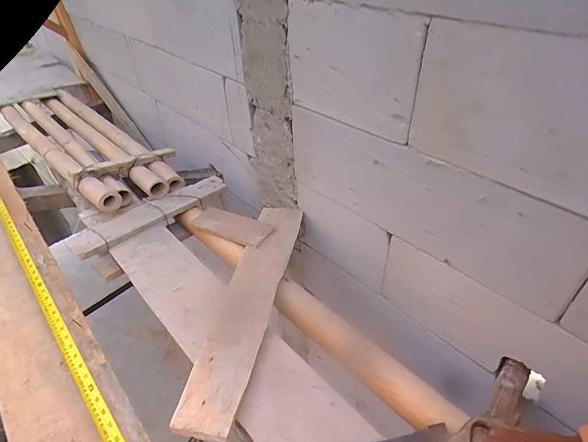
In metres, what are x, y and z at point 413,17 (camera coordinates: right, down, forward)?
(0.167, -0.283, 0.518)

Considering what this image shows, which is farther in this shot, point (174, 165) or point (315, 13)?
point (174, 165)

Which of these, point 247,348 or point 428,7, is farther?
point 247,348

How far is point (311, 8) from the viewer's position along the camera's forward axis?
25.52 inches

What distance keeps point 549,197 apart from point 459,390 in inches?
20.40

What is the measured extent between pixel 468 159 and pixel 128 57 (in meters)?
1.314

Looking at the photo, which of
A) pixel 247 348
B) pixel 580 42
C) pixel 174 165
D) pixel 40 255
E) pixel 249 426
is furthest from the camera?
pixel 174 165

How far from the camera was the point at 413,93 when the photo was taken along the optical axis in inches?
23.06

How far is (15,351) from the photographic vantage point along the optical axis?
71.8 centimetres

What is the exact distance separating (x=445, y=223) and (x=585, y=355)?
0.946ft

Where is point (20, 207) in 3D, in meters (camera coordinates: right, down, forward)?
(-0.790, -0.039, 1.073)

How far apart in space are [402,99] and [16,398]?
0.839 meters

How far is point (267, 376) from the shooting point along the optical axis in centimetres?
61.8

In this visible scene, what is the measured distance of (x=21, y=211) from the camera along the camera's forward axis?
1059 millimetres

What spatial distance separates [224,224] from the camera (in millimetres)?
932

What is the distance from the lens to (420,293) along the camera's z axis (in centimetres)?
78.8

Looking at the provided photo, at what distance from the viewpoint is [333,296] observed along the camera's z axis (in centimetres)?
105.1

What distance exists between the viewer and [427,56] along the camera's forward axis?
1.763ft

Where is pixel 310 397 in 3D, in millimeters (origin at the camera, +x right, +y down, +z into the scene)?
(26, 278, 587)

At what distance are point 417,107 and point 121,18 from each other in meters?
1.167

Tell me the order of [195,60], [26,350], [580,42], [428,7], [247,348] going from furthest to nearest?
[195,60]
[26,350]
[247,348]
[428,7]
[580,42]

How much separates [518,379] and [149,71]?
1.370 metres

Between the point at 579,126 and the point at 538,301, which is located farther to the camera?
the point at 538,301
